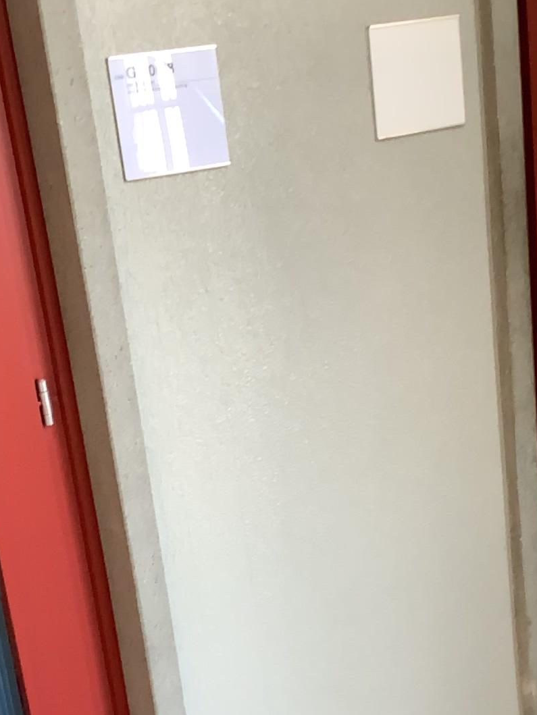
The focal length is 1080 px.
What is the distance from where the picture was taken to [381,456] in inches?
92.1

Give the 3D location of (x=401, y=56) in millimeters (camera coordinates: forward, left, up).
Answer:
(2210, -263, 598)

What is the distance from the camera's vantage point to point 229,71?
206 centimetres

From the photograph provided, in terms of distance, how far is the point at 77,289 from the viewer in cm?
198

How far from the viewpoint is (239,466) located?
7.17ft

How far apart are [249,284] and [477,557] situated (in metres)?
0.88

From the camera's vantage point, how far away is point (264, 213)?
2130 millimetres

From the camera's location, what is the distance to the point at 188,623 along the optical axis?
219 centimetres

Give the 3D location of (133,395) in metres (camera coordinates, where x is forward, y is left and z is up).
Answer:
(2.05, 0.26, -0.07)

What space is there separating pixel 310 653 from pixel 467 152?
1126 millimetres

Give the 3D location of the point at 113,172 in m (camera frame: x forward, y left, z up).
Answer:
(1.98, 0.28, 0.34)

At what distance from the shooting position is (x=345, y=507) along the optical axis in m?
2.32

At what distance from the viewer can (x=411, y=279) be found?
2.31m

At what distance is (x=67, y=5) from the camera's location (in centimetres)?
188
